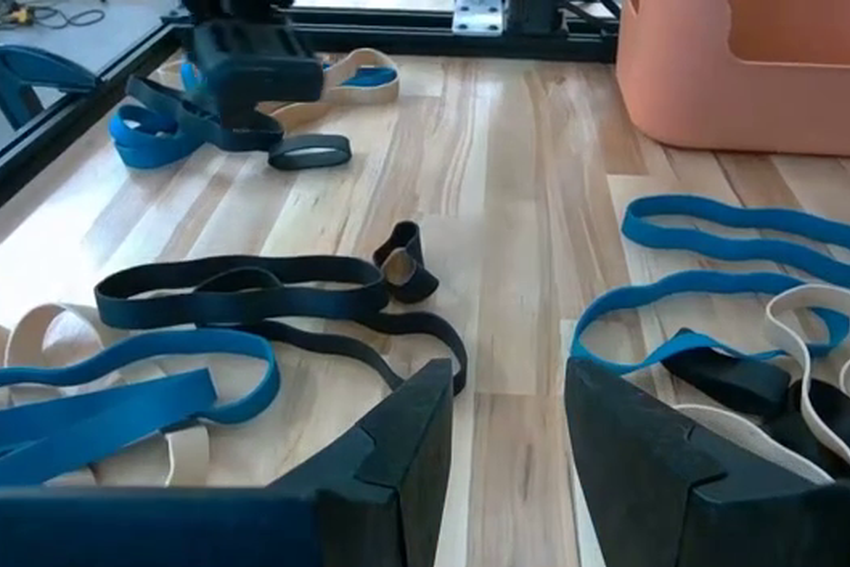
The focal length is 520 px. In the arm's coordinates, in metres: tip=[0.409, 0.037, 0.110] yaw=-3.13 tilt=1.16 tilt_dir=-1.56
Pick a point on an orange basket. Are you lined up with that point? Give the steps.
Orange basket: pixel (820, 77)
Going straight down, the gripper lands: below the picture
Gap right in the picture ≈ 0.224 m
Gap up in the picture ≈ 0.284 m
Picture right, in the arm's axes = (cos(yaw), sin(yaw)) = (cos(-3.13), sin(-3.13)) = (-1.000, -0.012)
Picture up, in the arm's axes = (-sin(yaw), cos(yaw)) = (0.012, -1.000)
Move = gap right * picture right + gap up * picture up = 0.224 * (-1.000, -0.012) + 0.284 * (0.012, -1.000) = (-0.221, -0.287) m
New position = tip + move = (0.409, 0.037) + (-0.221, -0.287) = (0.188, -0.250) m
Length of the move = sqrt((-0.221)^2 + (-0.287)^2) = 0.362 m
Lined up (within 0.02 m)? 0.362 >= 0.02, so no
